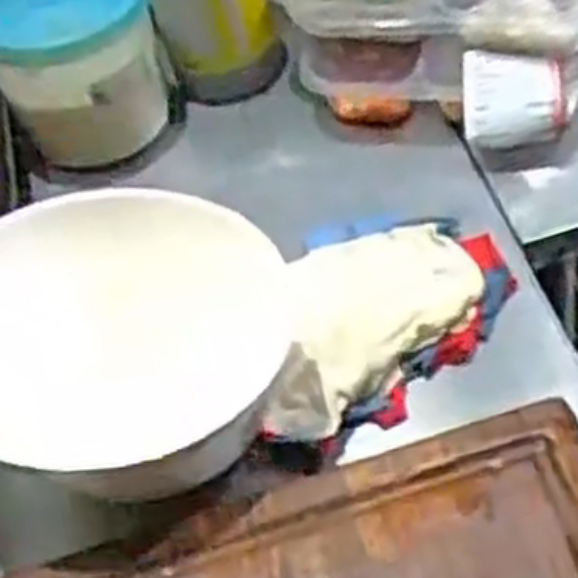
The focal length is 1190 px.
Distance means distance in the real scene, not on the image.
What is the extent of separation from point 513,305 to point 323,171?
0.544ft

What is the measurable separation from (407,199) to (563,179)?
95 mm

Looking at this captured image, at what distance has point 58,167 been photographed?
78.0cm

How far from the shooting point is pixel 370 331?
2.000ft

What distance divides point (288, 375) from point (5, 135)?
0.27 meters

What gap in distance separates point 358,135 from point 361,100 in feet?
0.08

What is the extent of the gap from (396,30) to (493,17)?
58mm

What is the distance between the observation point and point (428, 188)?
2.380 ft

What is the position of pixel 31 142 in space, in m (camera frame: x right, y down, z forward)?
(-0.160, -0.092, 0.762)

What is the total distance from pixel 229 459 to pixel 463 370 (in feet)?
0.45

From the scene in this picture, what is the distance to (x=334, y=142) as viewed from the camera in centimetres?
74.2

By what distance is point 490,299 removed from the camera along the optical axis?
2.102ft

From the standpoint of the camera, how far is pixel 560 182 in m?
0.70

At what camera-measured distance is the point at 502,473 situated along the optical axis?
1.721 ft

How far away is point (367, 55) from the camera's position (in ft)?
2.33

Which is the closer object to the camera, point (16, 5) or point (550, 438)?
point (550, 438)

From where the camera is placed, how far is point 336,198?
2.441 feet

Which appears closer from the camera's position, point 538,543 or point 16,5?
point 538,543

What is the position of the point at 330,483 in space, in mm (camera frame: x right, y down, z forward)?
(19, 88, 538)

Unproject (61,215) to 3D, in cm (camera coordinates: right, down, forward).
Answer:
(-11.3, -3.7, 60.6)
